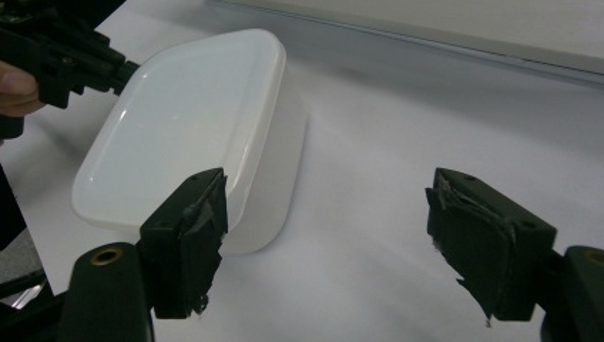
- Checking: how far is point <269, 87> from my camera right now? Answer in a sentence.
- I'd say 157 mm.
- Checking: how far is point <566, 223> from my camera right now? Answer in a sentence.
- I'd say 141 mm.
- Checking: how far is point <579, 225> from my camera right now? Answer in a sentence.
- I'd say 138 mm.
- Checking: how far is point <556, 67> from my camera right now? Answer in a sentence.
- I'd say 169 mm.
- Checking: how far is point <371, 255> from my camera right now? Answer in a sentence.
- I'd say 164 mm.
